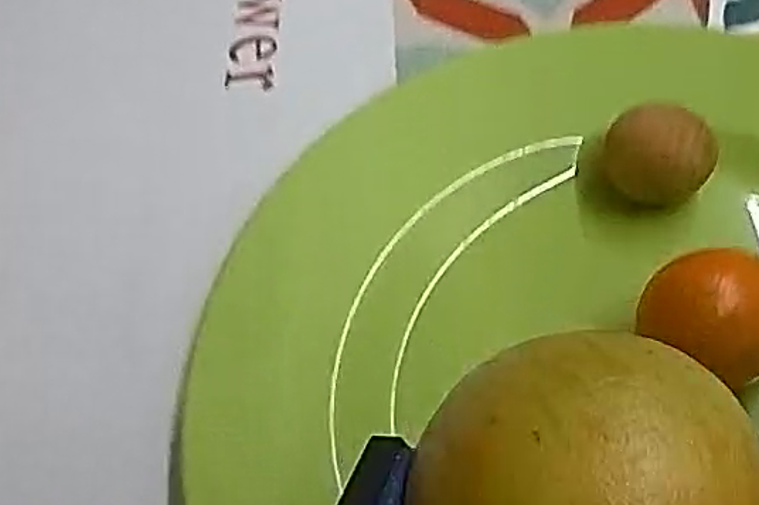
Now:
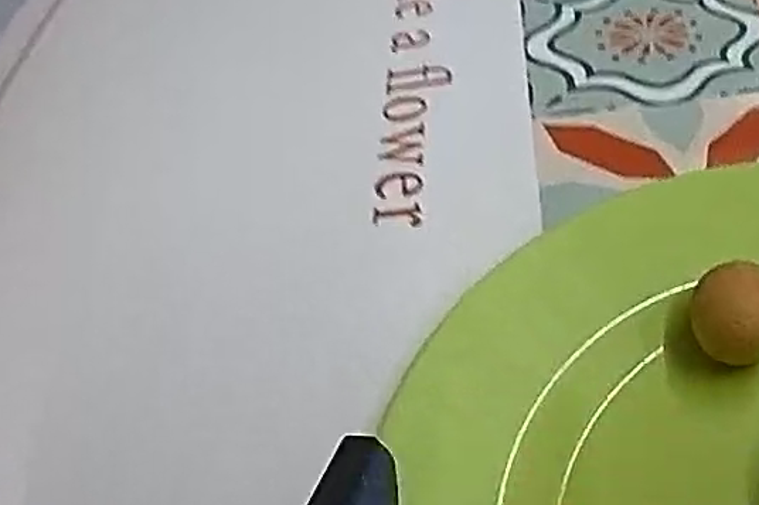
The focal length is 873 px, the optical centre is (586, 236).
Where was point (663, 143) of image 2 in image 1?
[526, 8]
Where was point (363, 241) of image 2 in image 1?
[213, 103]
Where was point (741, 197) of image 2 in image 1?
[602, 59]
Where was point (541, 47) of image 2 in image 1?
out of view
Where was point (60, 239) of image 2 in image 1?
out of view
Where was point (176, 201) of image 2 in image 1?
[30, 71]
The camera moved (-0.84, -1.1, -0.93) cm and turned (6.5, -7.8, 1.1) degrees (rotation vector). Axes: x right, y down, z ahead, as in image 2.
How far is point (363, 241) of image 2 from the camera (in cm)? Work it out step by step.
Same point in image 1: (213, 103)
Lens distortion: too large to triangulate
Depth by eye ≈ 27.8 cm
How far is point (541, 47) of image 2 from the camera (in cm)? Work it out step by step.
Same point in image 1: out of view, so can't triangulate
Depth by eye ≈ 34.8 cm
